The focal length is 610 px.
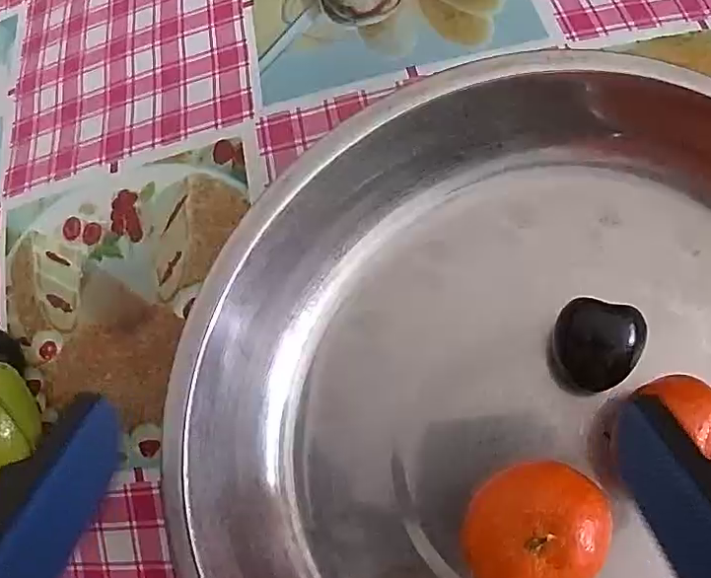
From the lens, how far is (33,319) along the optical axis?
0.217 m

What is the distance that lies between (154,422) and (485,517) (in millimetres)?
115

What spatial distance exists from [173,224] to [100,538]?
0.118 meters

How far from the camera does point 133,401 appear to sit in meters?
0.200

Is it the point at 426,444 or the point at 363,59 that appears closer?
the point at 426,444

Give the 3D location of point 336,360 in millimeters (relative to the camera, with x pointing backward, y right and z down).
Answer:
(-190, -6, 23)

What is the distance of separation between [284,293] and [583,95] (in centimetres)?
11.2

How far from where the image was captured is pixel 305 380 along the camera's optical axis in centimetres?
18.8

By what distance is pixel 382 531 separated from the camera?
0.175 meters

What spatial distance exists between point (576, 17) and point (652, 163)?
72 mm

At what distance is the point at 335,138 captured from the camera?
175 millimetres

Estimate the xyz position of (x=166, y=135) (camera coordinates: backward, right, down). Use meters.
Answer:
(-0.226, -0.075, -0.060)

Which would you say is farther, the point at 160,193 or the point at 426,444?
the point at 160,193

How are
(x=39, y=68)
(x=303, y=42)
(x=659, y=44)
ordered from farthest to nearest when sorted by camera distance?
1. (x=39, y=68)
2. (x=303, y=42)
3. (x=659, y=44)

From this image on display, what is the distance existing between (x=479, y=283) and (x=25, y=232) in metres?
0.184

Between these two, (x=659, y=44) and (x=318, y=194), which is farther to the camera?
(x=659, y=44)

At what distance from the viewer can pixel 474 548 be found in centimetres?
14.3

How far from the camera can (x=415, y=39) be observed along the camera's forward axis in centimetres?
21.8

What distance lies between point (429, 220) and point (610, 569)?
0.126m

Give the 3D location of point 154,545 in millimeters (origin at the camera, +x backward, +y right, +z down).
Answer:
(-185, -68, 89)

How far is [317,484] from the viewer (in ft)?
0.594

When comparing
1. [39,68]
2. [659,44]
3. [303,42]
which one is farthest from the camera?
[39,68]

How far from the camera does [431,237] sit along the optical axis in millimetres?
194
